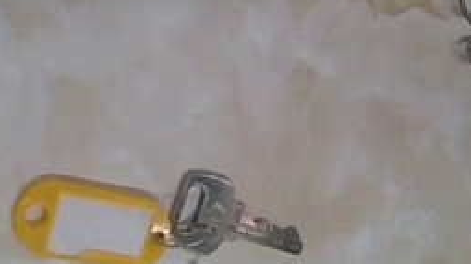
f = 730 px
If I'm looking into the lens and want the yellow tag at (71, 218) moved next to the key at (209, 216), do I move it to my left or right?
left
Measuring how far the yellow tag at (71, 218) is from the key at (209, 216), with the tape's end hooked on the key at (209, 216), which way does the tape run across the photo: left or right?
left
